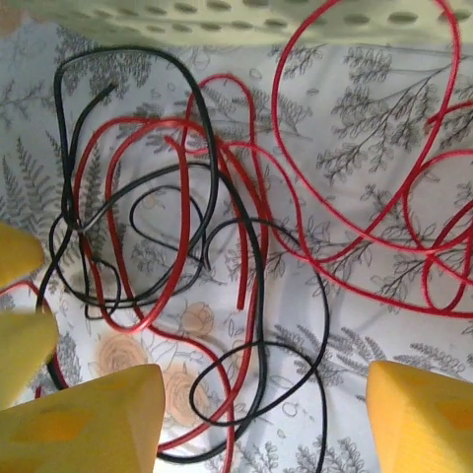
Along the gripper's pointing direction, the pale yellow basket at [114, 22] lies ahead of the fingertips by 4.7 in.
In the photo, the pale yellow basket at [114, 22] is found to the left of the gripper.
